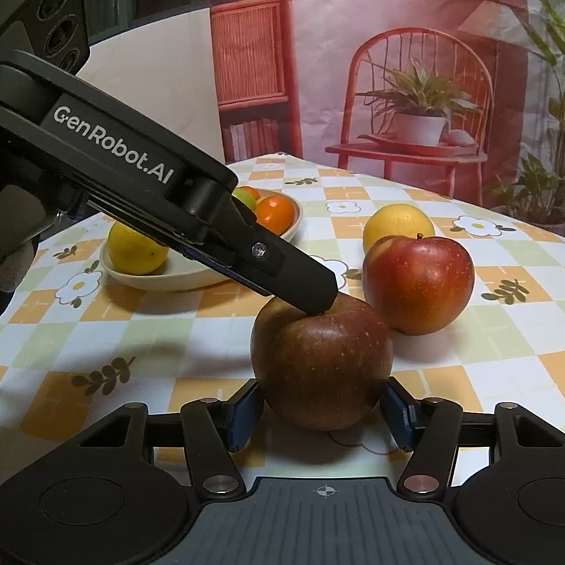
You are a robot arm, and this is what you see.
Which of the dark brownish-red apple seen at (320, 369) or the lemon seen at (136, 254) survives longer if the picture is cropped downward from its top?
the dark brownish-red apple

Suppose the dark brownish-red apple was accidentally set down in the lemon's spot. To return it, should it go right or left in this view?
right

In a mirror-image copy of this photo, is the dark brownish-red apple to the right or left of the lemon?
left

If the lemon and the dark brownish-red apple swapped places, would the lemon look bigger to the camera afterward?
yes

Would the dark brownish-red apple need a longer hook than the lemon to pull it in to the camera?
no

